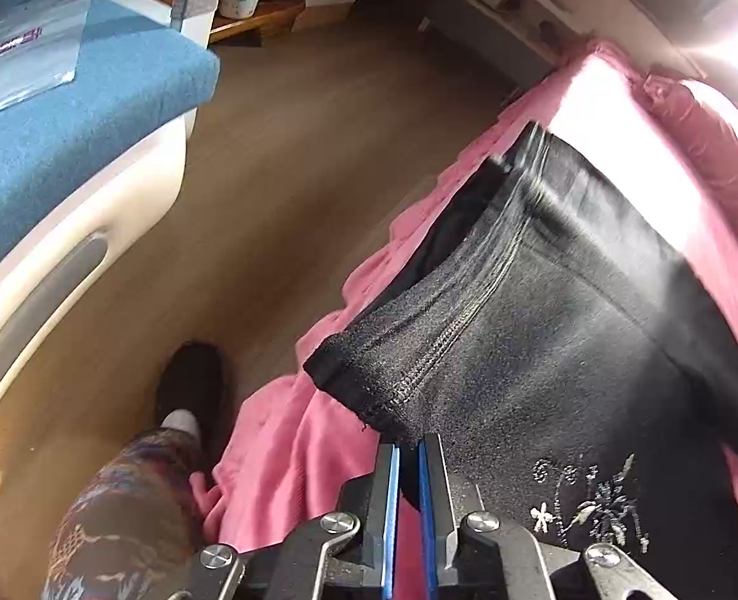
Relative to the camera, the spot at [496, 184] sits at a depth of 261 mm.
Between the spot at [229, 270] and the spot at [123, 159], the one lying at greater depth is the spot at [229, 270].
The camera is separated from the spot at [650, 51] by 1071 mm.
The spot at [592, 390] sits deeper in the scene than the spot at [434, 509], by 115 mm.
Looking through the camera, the spot at [666, 256] is about 327 mm away.
The straight-line distance between the spot at [650, 51] and the spot at [123, 159] is 1810 mm.
